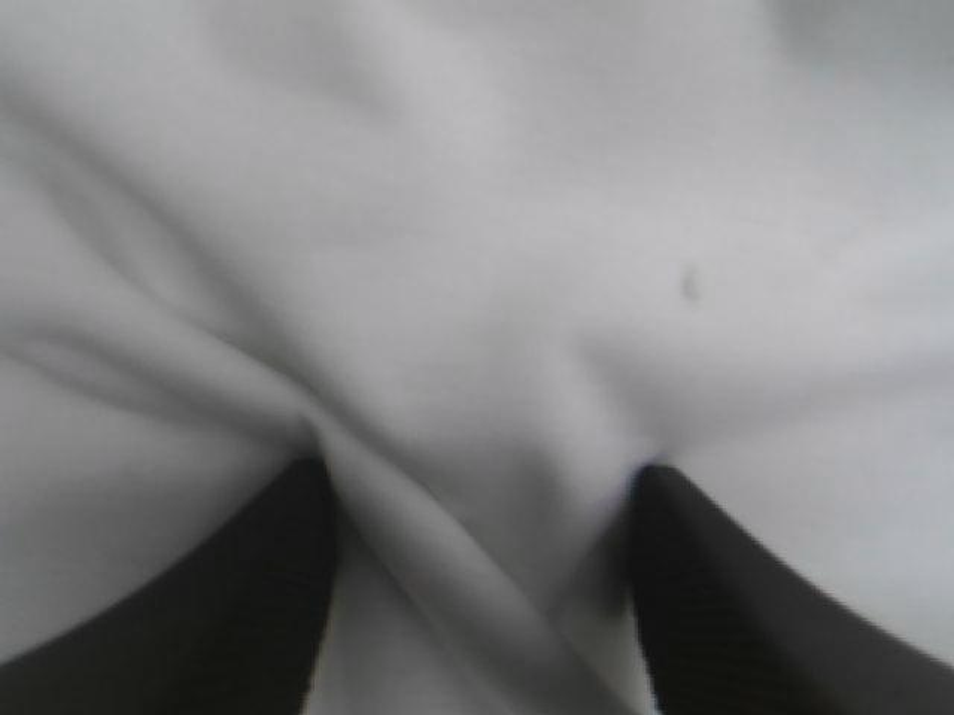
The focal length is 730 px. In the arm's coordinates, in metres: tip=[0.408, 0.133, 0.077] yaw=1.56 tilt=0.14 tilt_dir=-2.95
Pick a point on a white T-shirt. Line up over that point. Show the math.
White T-shirt: at (477, 224)
Spot straight below the gripper: (483, 516)
Error right in the picture ≈ -0.002 m
Error up in the picture ≈ 0.049 m
Picture right, in the arm's axes = (cos(yaw), sin(yaw)) = (cos(1.56), sin(1.56)) = (0.011, 1.000)
Picture up, in the arm's axes = (-sin(yaw), cos(yaw)) = (-1.000, 0.011)
Move = error right × picture right + error up × picture up = -0.002 × (0.011, 1.000) + 0.049 × (-1.000, 0.011) = (-0.049, -0.001) m
Target = tip + move = (0.408, 0.133) + (-0.049, -0.001) = (0.359, 0.132) m
Length of the move = √((-0.049)² + (-0.001)²) = 0.049 m
Already lined up (within 0.02 m)? 0.049 ≥ 0.02, so no
